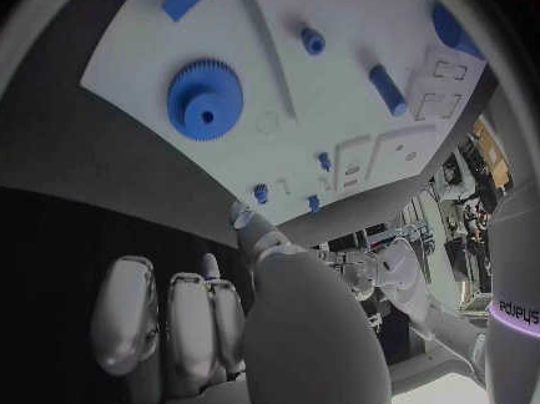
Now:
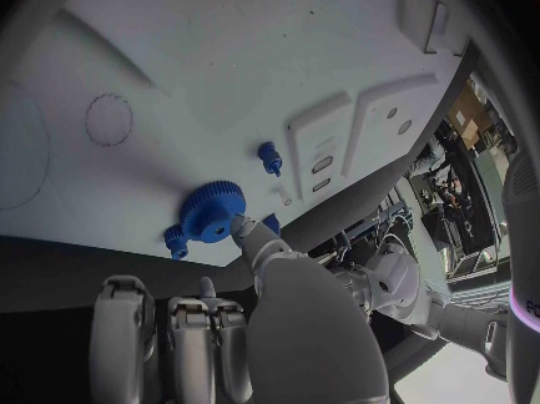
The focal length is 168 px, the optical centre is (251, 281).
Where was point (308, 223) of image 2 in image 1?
[337, 211]
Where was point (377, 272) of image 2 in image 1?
[382, 255]
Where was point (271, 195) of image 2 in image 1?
[318, 181]
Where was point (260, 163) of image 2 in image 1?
[318, 163]
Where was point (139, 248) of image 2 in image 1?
[236, 191]
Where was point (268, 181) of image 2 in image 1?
[320, 173]
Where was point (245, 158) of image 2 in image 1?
[311, 159]
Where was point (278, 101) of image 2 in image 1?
[335, 136]
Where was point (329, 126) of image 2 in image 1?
[358, 151]
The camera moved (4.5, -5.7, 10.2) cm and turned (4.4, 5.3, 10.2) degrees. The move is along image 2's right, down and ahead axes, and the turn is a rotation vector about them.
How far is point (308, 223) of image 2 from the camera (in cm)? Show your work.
Same point in image 1: (337, 211)
Lens distortion: too large to triangulate
Depth ≈ 33.0 cm
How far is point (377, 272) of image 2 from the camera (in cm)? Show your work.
Same point in image 1: (382, 255)
Lens distortion: too large to triangulate
Depth ≈ 21.0 cm
